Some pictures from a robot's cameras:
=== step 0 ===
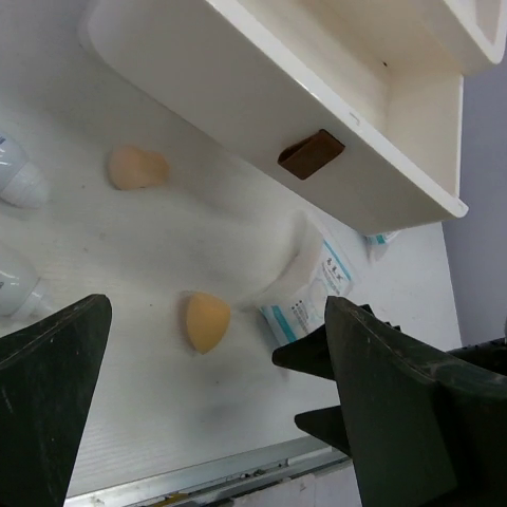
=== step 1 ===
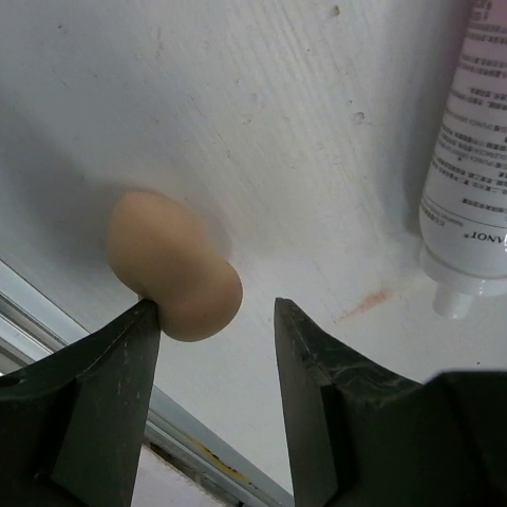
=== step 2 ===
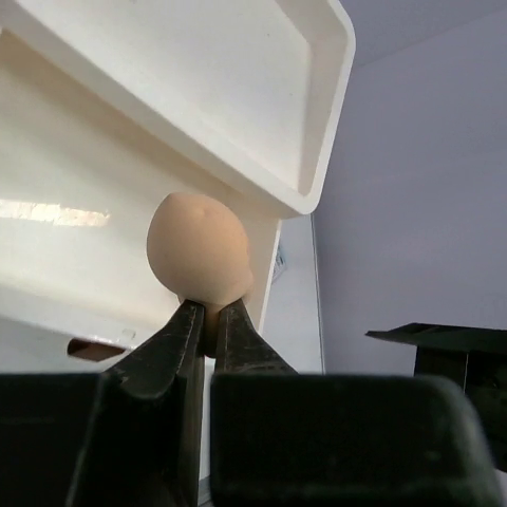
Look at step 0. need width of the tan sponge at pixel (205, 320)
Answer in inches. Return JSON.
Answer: {"value_in": 1.5}
